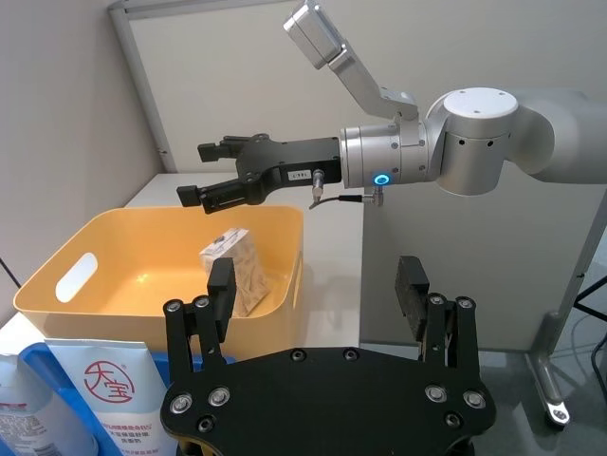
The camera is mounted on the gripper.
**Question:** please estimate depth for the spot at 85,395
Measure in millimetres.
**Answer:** 266

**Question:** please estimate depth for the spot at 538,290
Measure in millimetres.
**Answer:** 1147

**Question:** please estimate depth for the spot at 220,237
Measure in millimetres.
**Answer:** 456

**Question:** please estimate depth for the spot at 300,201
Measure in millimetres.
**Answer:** 811

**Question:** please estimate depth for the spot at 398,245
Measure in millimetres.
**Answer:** 1073

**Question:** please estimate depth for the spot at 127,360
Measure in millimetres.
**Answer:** 246

